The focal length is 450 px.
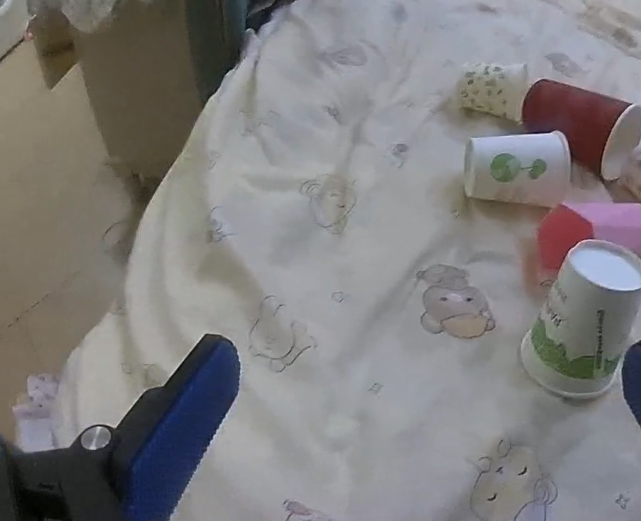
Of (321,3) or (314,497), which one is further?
(321,3)

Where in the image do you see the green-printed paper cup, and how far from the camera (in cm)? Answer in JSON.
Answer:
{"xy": [586, 319], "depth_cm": 21.9}

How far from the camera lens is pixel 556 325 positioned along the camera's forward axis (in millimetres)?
237

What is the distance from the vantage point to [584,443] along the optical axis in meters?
0.225

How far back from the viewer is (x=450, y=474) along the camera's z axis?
8.19 inches

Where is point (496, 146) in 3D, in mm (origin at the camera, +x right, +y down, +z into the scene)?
(142, -93, 342)

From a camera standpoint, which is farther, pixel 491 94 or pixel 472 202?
pixel 491 94

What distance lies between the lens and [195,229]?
332mm

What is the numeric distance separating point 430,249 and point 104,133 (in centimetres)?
92.6

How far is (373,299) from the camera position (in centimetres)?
31.5

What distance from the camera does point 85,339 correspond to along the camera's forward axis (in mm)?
293

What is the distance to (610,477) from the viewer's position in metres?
0.207

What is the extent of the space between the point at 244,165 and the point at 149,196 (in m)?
0.860

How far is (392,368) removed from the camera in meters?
0.274

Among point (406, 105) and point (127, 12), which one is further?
point (127, 12)

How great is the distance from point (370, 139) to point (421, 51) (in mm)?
215

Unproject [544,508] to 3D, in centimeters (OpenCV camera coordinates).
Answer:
(11.3, 14.2, 20.1)

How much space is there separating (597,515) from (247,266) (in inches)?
10.32
